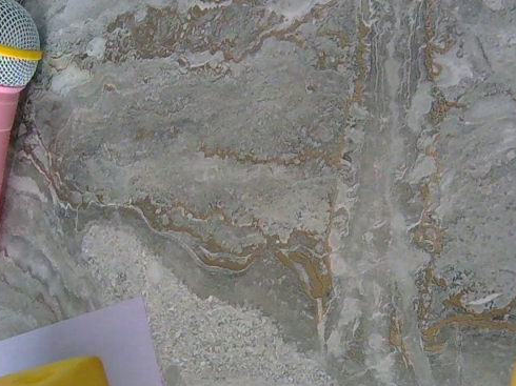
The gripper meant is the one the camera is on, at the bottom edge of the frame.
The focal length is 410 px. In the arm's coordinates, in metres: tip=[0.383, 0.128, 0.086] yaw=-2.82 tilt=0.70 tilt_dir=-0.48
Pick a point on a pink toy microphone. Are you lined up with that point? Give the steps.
Pink toy microphone: pixel (4, 45)
Going straight down, the gripper lands at: (403, 318)
Gap right in the picture ≈ -0.213 m
Gap up in the picture ≈ 0.143 m
Picture right, in the arm's axes = (cos(yaw), sin(yaw)) = (cos(-2.82), sin(-2.82)) = (-0.949, -0.316)
Picture up, in the arm's axes = (-sin(yaw), cos(yaw)) = (0.316, -0.949)
Move = gap right * picture right + gap up * picture up = -0.213 * (-0.949, -0.316) + 0.143 * (0.316, -0.949) = (0.247, -0.068) m
Goal = tip + move = (0.383, 0.128) + (0.247, -0.068) = (0.630, 0.060) m
Distance to move = sqrt(0.247^2 + (-0.068)^2) = 0.256 m
Lined up (within 0.02 m)? 0.256 >= 0.02, so no
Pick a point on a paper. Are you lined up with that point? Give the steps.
Paper: pixel (112, 333)
Going straight down, the gripper lands at: (403, 318)
Gap right in the picture ≈ -0.169 m
Gap up in the picture ≈ -0.023 m
Picture right, in the arm's axes = (cos(yaw), sin(yaw)) = (cos(-2.82), sin(-2.82)) = (-0.949, -0.316)
Picture up, in the arm's axes = (-sin(yaw), cos(yaw)) = (0.316, -0.949)
Move = gap right * picture right + gap up * picture up = -0.169 * (-0.949, -0.316) + (-0.023) * (0.316, -0.949) = (0.153, 0.075) m
Goal = tip + move = (0.383, 0.128) + (0.153, 0.075) = (0.536, 0.203) m
Distance to move = sqrt(0.153^2 + 0.075^2) = 0.170 m
Lined up (within 0.02 m)? 0.170 >= 0.02, so no
